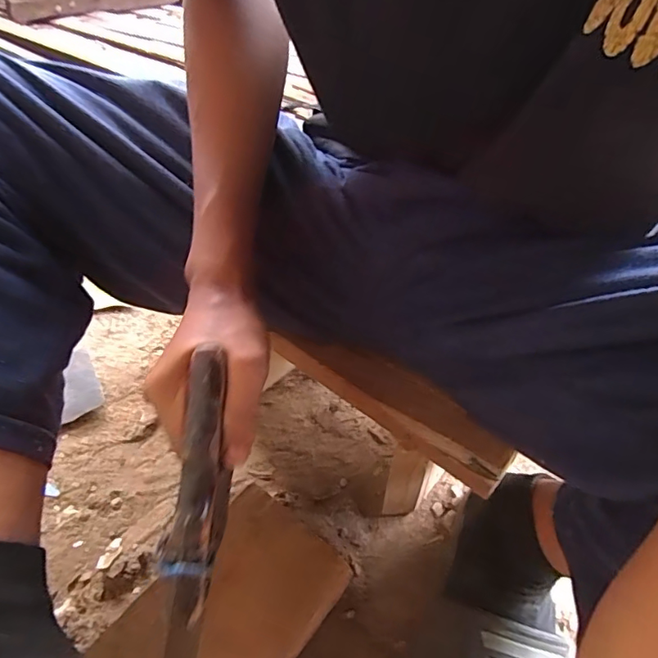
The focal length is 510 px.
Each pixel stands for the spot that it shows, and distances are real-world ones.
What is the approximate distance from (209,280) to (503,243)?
177 mm

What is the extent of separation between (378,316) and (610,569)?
202 mm

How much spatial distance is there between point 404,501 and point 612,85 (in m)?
0.367

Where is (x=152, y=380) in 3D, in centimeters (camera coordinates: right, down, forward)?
(-10.0, 2.9, 28.9)

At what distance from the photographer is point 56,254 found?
0.385 m

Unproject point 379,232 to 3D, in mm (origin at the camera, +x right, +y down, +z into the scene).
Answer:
(34, -66, 347)

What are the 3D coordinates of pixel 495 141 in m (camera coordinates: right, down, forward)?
(0.095, -0.106, 0.289)

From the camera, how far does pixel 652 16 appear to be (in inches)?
5.59

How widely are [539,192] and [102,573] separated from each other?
1.535 feet

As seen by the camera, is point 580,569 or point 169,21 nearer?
point 580,569

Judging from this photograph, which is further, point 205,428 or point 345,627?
point 345,627

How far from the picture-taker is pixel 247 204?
342mm

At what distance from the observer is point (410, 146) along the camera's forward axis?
329 mm

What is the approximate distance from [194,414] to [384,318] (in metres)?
0.148

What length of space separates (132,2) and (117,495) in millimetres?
1824

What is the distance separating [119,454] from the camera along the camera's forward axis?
1.812 ft

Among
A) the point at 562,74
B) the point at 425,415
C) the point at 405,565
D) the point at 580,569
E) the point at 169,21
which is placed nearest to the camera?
the point at 562,74

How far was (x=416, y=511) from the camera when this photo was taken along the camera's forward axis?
496 mm

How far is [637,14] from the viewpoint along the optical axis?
14.4 cm

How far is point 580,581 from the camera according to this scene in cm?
29.7

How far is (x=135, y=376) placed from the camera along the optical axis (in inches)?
24.91

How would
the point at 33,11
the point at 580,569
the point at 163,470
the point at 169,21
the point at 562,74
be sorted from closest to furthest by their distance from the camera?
1. the point at 562,74
2. the point at 580,569
3. the point at 163,470
4. the point at 33,11
5. the point at 169,21
